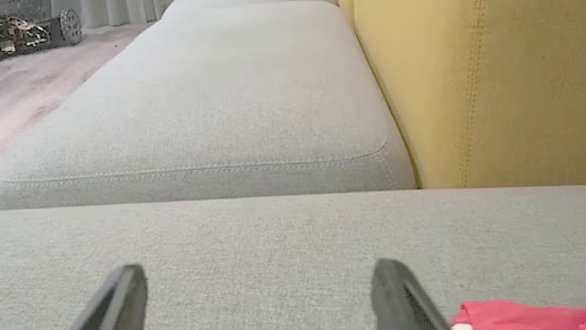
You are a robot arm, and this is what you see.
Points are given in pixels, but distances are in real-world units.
The distance separating the spot at pixel (41, 201) and the spot at pixel (332, 26) is roughly 82 cm.
Of the spot at pixel (246, 27) and the spot at pixel (41, 201), the camera is farther from the spot at pixel (246, 27).
The range from the camera to the spot at pixel (332, 26) is 131 cm.
Comparing the spot at pixel (295, 142) with the spot at pixel (104, 39), the object at greater depth is the spot at pixel (104, 39).
From the look of it, the spot at pixel (457, 153) is 64 cm from the camera.
